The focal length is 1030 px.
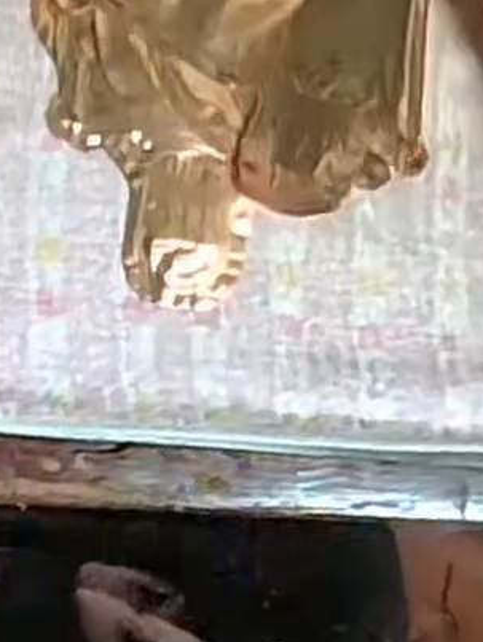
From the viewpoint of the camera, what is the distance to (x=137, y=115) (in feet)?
1.13

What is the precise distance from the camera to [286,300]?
1.180ft

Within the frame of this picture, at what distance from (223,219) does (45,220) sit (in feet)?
0.20

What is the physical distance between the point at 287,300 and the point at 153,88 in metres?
0.09

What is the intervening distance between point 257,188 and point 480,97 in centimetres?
9.2

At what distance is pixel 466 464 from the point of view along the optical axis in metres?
0.37

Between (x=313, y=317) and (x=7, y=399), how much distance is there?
10.8 cm

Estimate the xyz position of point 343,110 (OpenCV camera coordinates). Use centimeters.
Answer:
(3.6, -7.3, 35.7)

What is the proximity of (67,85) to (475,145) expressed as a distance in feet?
0.48

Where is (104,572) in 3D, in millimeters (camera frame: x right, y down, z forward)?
(-58, 105, 445)

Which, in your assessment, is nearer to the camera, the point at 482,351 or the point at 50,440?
the point at 50,440

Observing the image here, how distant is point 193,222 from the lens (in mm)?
350

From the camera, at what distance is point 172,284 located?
13.77 inches

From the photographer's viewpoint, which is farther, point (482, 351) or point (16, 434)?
point (482, 351)

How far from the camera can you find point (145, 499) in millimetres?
342

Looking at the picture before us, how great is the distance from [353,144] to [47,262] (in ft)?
0.37

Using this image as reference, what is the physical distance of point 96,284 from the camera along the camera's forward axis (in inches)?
13.55

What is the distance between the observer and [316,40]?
0.36 meters

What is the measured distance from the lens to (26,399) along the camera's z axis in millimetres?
335

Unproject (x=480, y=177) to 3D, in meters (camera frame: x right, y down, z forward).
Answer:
(0.086, -0.052, 0.375)
